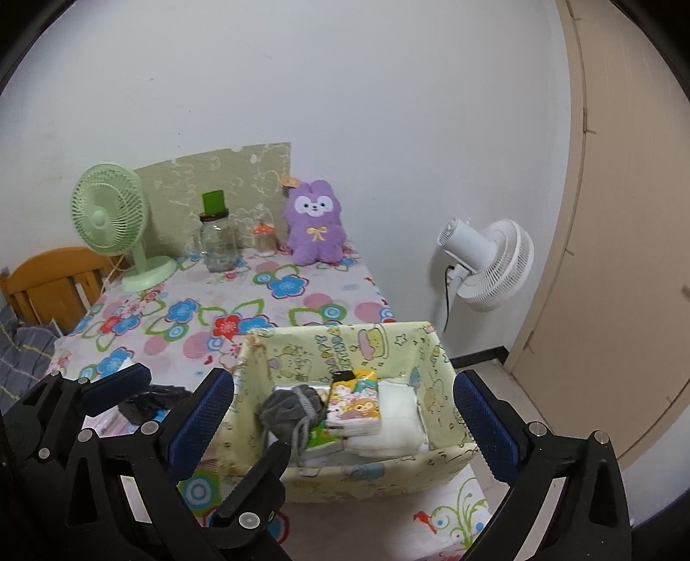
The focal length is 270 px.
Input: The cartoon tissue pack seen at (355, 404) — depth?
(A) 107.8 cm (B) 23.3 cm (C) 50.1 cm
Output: (B)
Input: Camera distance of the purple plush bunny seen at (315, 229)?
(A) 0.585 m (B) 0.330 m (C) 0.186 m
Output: (A)
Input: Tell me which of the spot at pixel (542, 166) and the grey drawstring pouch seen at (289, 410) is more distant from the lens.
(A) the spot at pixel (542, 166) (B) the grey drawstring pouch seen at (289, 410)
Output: (A)
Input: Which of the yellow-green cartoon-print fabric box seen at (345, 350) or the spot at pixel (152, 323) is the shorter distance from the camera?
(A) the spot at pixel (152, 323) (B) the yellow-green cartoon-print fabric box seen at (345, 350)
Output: (B)
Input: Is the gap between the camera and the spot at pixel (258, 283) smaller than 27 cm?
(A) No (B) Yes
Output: (A)
